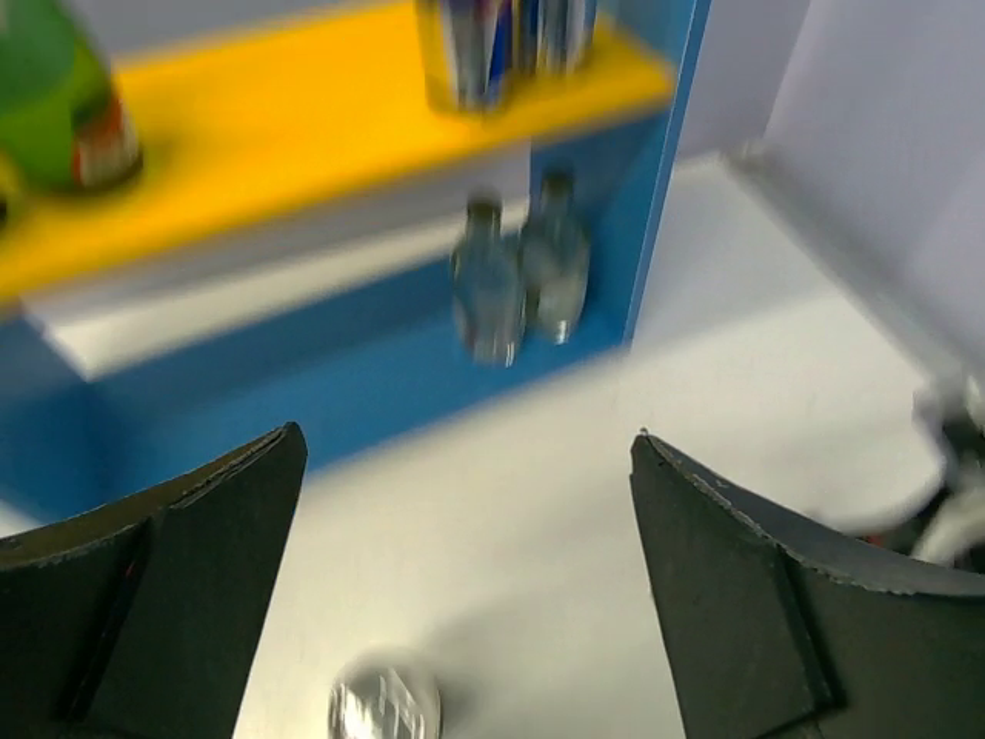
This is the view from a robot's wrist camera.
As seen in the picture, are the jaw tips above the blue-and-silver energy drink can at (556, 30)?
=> No
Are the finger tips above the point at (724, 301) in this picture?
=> No
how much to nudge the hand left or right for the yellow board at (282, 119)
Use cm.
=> Left by 12.7 cm
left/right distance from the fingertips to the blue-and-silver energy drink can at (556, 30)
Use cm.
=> Right by 4.1 cm
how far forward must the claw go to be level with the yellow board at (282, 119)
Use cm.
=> Around 27.5 cm
